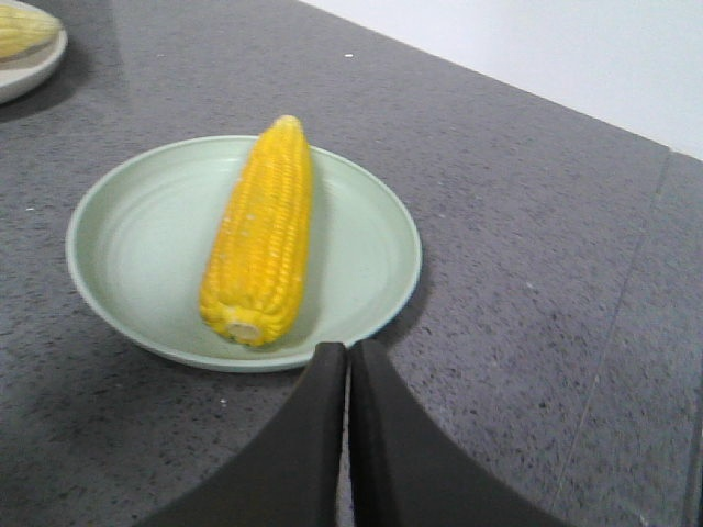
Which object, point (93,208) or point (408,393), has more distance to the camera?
point (93,208)

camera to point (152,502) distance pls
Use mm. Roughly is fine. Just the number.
220

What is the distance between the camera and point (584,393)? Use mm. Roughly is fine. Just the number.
298

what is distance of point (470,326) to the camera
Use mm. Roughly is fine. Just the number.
321

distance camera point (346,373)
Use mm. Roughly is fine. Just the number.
103

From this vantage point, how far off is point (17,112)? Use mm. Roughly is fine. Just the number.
406

